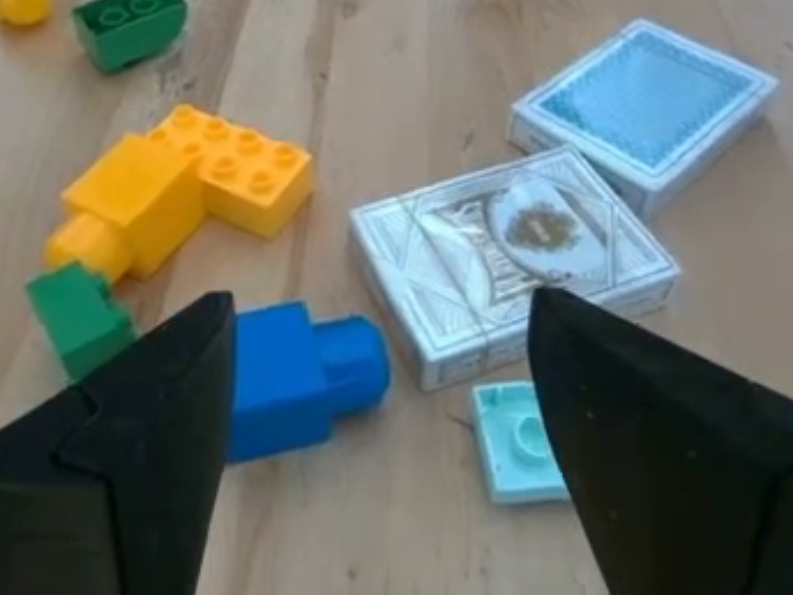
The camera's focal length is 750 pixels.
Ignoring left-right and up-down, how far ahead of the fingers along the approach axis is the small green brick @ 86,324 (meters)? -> about 0.097 meters
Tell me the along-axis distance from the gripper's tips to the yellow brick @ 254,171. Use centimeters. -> about 16.4 centimeters
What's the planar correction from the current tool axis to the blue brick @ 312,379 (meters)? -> left: 0.010 meters and down: 0.065 meters
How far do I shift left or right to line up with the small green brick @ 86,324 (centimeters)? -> left: 7.7 centimeters
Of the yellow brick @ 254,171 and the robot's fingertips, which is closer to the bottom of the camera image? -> the robot's fingertips
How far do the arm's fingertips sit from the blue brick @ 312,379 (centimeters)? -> about 10.2 centimeters
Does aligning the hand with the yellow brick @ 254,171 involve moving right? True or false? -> false
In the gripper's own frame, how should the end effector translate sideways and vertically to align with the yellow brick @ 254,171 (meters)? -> left: 0.031 meters and down: 0.035 meters
